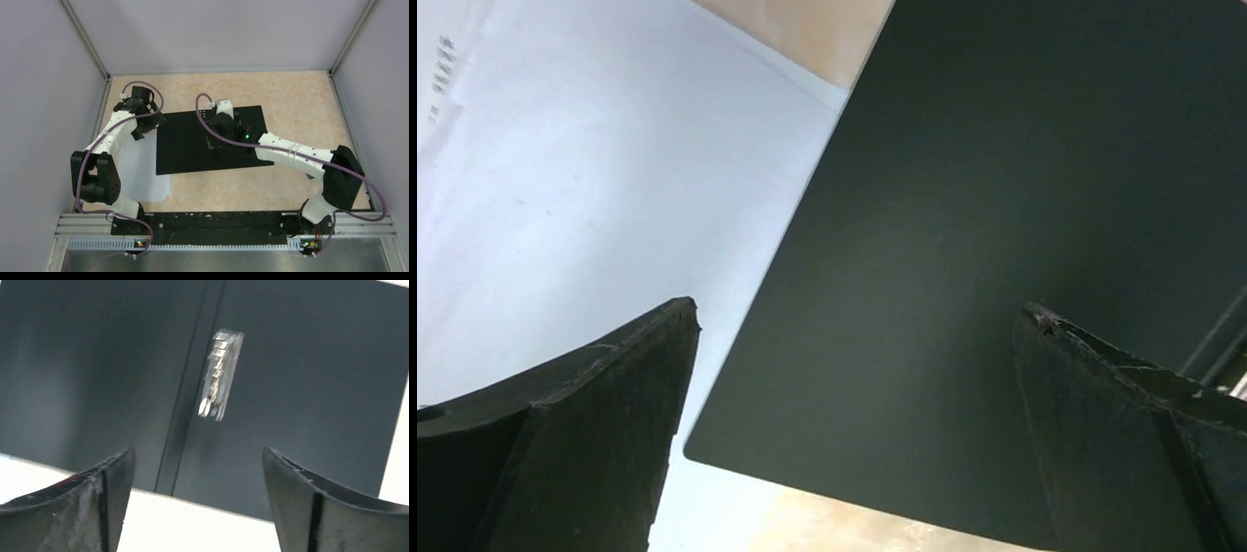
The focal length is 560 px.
Would lining up on the folder near (1066, 168) mean heading right?
Yes

Does the files near (553, 194) lie left or right of the jaws?
Left

How far forward, along the gripper's axis, is the files near (553, 194) from the tips of the jaws, in inches? No need to be exact. Spell it out.
Three inches

Quick check: fingertips to the folder near (1066, 168), along the approach axis, how far, in inches? No need to be exact. Spell it out.
Four inches

